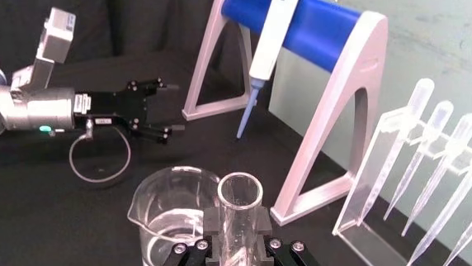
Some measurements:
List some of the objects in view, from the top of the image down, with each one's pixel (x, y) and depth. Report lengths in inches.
white pipette: [422, 92]; 12.0 in
white pipette: [441, 113]; 11.6 in

